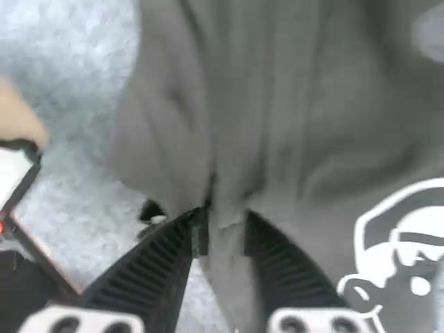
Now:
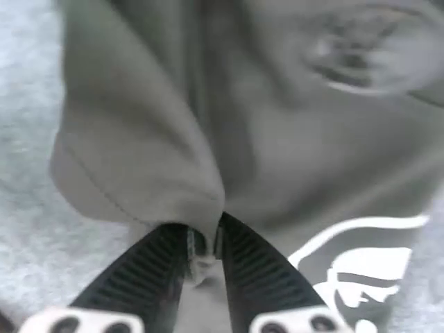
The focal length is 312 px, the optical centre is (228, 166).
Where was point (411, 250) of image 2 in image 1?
out of view
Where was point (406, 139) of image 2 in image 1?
out of view
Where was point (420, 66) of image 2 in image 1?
out of view
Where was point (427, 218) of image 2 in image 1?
out of view
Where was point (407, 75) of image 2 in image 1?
out of view
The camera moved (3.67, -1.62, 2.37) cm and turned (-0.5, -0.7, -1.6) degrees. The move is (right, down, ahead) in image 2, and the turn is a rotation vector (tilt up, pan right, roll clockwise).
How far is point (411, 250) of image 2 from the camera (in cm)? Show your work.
Same point in image 1: out of view, so can't triangulate
Depth ~ 14.4 cm
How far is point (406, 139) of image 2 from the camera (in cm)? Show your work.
Same point in image 1: out of view, so can't triangulate
Depth ~ 11.7 cm
